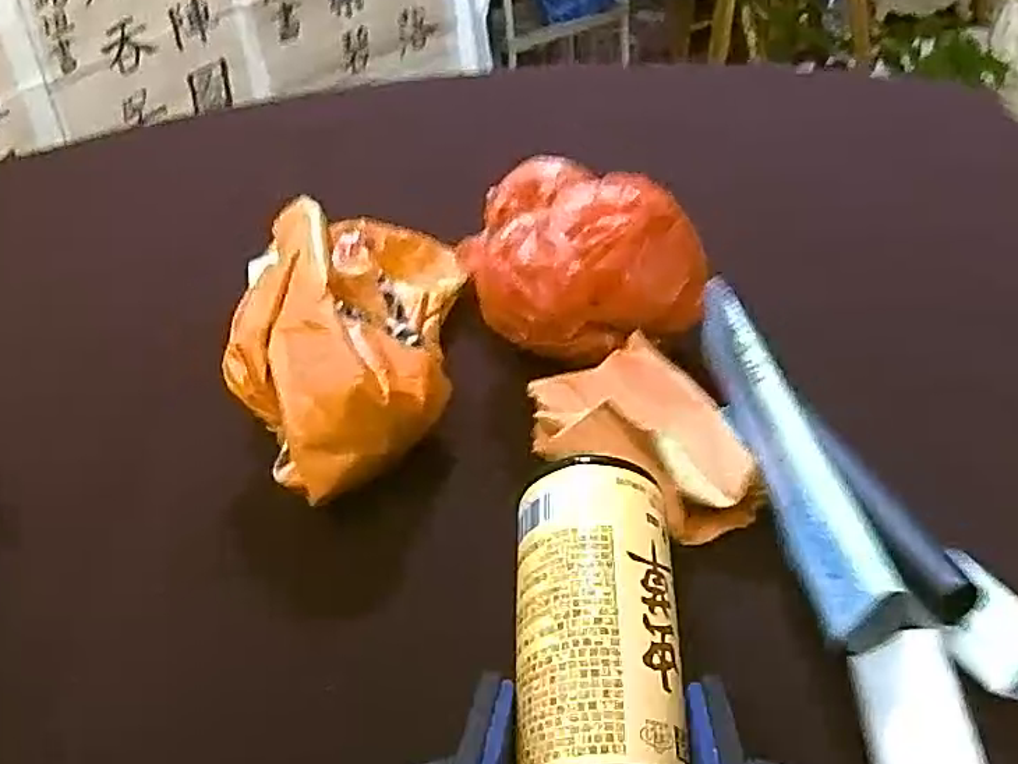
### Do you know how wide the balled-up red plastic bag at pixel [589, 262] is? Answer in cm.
That'd be about 5.4 cm.

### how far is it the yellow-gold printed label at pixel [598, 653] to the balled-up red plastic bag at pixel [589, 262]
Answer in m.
Roughly 0.101 m in a straight line.

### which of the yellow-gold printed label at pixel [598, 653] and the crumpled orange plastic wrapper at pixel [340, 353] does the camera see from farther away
The crumpled orange plastic wrapper is the farther one.

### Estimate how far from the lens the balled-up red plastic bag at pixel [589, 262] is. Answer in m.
0.184 m.

